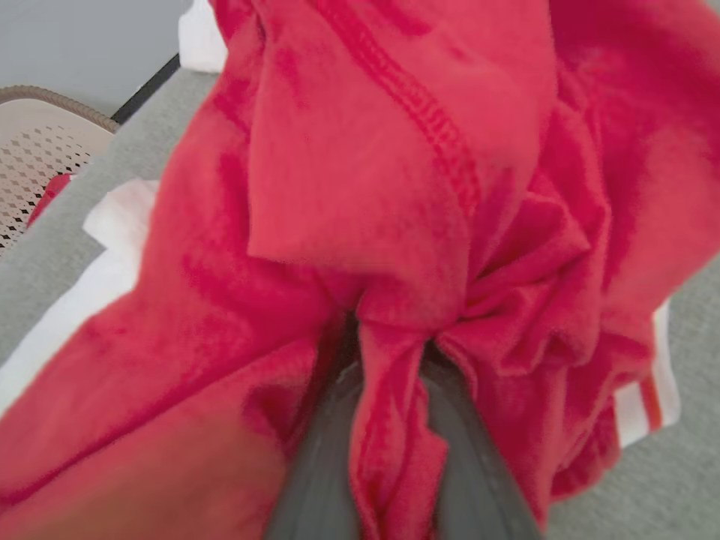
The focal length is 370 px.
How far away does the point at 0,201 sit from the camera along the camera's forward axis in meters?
0.438

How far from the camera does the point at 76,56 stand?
16.96 inches

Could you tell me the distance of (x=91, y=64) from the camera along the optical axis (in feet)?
1.486

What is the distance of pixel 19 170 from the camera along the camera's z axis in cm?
43.9

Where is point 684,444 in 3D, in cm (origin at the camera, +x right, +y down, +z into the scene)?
(9.7, 5.3, 10.0)

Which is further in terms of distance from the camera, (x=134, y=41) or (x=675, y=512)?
(x=134, y=41)

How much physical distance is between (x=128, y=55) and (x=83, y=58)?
0.210ft

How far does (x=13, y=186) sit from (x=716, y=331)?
62.9cm

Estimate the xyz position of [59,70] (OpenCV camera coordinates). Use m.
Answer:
(-0.343, -0.228, 0.425)

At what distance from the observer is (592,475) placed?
92 mm

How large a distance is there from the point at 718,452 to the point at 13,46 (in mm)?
608

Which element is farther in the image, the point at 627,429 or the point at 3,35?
the point at 3,35

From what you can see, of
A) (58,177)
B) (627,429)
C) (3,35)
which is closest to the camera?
(627,429)

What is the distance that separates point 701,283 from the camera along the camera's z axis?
0.113 meters

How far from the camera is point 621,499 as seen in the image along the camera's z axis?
0.324 feet

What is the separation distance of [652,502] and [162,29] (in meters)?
0.657

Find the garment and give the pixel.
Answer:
[395,188]

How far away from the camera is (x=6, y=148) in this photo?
421 millimetres
